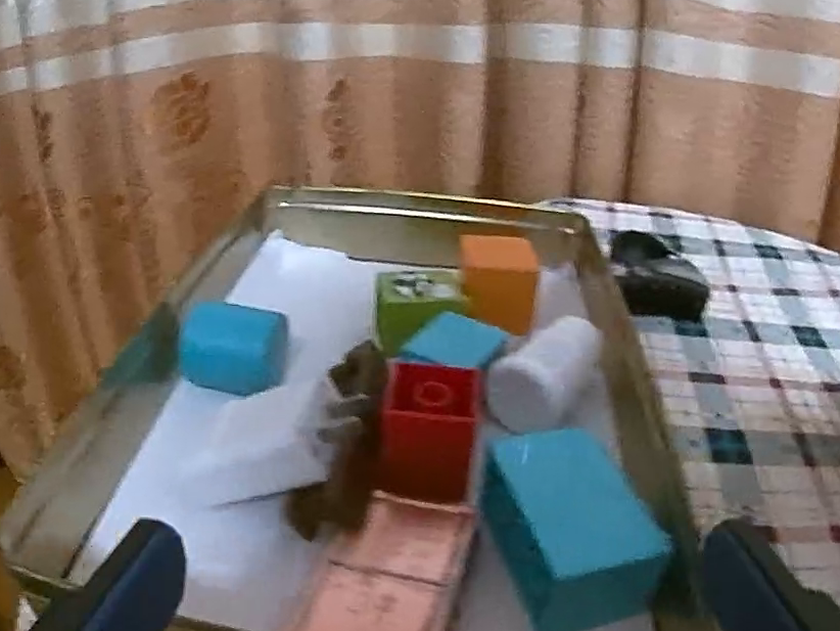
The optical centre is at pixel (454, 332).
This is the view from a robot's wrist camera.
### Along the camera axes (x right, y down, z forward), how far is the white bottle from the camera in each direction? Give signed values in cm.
[4.0, 0.9, 24.3]

